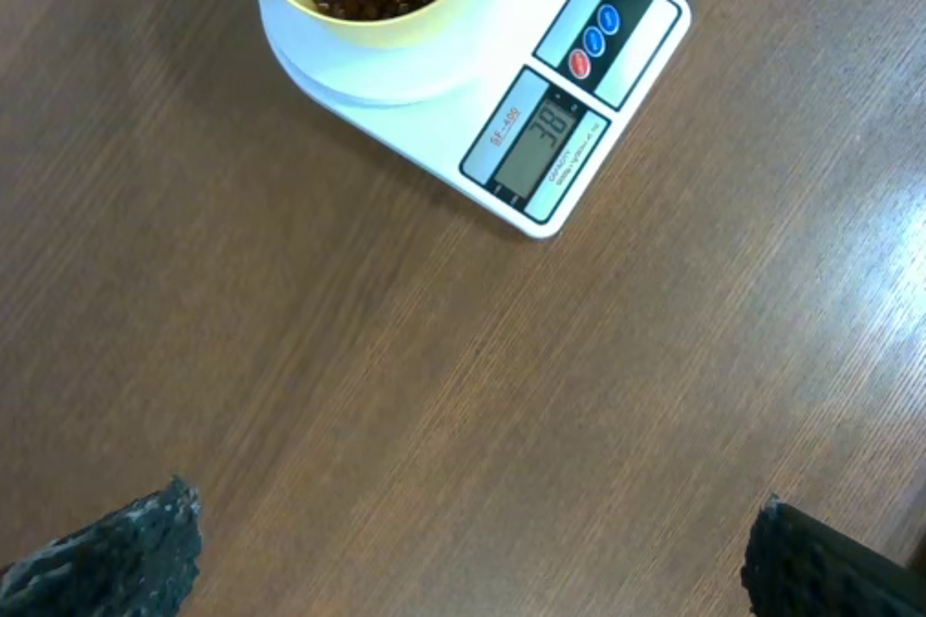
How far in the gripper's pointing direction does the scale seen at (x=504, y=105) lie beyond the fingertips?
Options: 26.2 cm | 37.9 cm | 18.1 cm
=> 26.2 cm
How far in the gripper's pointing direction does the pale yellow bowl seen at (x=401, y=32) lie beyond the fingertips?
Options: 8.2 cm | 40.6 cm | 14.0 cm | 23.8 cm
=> 23.8 cm
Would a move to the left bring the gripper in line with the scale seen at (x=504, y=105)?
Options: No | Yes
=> No
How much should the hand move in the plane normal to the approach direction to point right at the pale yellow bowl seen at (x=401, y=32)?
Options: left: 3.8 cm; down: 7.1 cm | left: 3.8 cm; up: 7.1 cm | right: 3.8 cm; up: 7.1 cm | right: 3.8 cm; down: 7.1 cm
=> left: 3.8 cm; up: 7.1 cm
